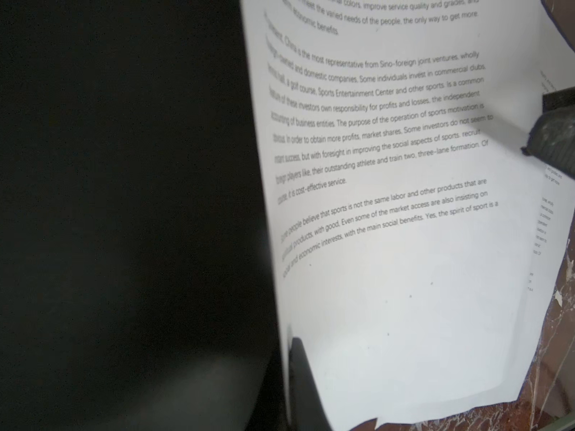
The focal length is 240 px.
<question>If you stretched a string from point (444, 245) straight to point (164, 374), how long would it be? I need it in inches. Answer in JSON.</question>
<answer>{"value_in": 6.2}</answer>
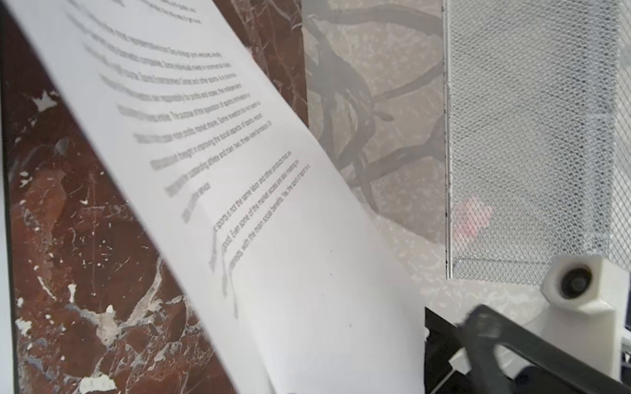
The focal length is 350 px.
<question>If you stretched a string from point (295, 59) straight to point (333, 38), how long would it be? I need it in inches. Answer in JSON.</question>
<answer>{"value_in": 4.2}</answer>
